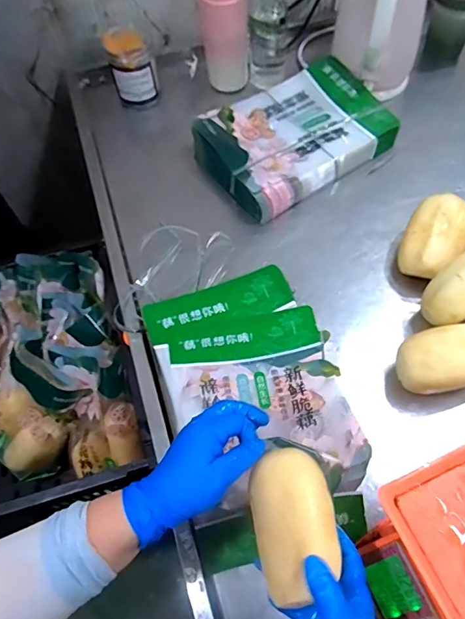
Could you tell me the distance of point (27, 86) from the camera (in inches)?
41.65

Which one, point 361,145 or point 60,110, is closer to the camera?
point 361,145

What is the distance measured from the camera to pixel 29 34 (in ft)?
3.260

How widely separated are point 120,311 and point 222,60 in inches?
21.94

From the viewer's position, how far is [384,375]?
24.01 inches

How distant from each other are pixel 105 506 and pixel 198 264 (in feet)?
1.462

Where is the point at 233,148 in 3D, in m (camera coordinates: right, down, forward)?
(0.006, -0.250, 0.810)

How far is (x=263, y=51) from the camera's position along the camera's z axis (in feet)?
3.132

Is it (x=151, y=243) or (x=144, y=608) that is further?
(x=144, y=608)

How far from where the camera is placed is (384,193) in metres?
0.791

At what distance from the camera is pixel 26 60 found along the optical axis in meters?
1.022

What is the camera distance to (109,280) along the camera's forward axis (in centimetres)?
72.1

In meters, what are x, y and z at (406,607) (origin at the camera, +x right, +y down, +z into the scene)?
(0.176, 0.301, 0.386)

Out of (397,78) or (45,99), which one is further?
(45,99)

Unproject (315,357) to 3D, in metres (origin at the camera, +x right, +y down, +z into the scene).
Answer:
(0.110, 0.068, 0.582)

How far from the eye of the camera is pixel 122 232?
768mm

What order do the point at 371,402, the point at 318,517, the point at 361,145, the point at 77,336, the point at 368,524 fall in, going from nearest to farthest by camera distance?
the point at 318,517 < the point at 368,524 < the point at 371,402 < the point at 77,336 < the point at 361,145

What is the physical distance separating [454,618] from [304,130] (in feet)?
2.490

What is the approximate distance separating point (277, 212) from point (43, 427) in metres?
0.497

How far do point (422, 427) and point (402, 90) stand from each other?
0.695 meters

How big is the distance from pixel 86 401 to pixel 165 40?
30.27 inches

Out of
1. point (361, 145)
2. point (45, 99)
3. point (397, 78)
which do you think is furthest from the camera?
point (45, 99)

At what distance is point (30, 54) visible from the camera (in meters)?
1.018
